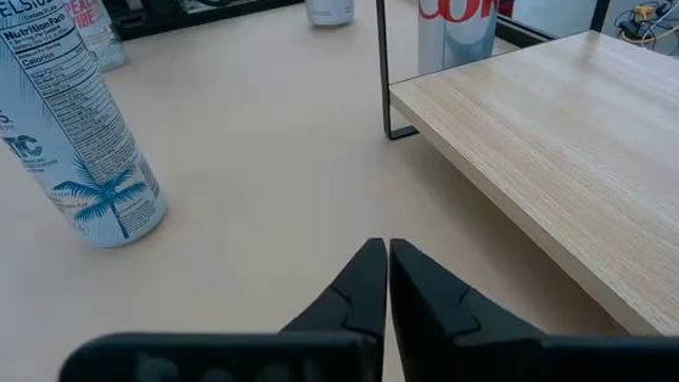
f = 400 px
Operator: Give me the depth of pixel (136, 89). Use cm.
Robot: 46.7 centimeters.
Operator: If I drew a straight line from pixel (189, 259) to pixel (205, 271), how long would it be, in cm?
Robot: 1.7 centimeters.
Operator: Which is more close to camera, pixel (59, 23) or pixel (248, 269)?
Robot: Pixel (59, 23).
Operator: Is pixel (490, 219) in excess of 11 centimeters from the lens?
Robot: Yes.
